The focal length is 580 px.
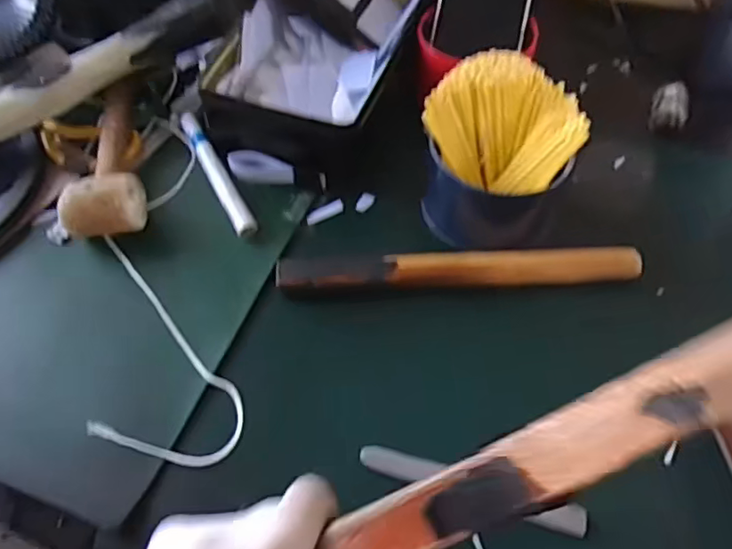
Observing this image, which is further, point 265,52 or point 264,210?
point 265,52

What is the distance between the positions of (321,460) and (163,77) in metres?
0.385

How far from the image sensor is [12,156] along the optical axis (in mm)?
491

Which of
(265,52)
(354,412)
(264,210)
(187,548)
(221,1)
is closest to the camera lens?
(187,548)

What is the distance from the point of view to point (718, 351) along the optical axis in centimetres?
21.3

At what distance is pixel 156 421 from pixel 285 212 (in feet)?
0.608

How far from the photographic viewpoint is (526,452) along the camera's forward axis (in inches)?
9.23

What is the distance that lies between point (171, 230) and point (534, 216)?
0.911ft

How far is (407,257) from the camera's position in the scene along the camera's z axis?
42.5 centimetres

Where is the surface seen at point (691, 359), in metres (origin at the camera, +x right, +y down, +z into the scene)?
(0.118, 0.031, 0.216)

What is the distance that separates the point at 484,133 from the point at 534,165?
1.64 inches

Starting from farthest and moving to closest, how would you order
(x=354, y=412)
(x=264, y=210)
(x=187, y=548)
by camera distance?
(x=264, y=210)
(x=354, y=412)
(x=187, y=548)

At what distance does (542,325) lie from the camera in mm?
468

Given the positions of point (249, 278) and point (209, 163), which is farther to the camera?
point (209, 163)

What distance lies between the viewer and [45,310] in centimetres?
43.3

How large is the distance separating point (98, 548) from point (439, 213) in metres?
0.311

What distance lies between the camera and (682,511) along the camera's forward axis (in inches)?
13.71

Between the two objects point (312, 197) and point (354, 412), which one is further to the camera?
point (312, 197)

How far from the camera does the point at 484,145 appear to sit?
1.369 feet

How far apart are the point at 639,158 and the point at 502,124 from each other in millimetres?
153

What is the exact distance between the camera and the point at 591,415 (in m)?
0.228

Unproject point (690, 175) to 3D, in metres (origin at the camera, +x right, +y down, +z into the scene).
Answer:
(0.260, -0.080, 0.473)

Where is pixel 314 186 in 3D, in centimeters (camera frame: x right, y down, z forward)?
(-4.3, -7.4, 47.9)
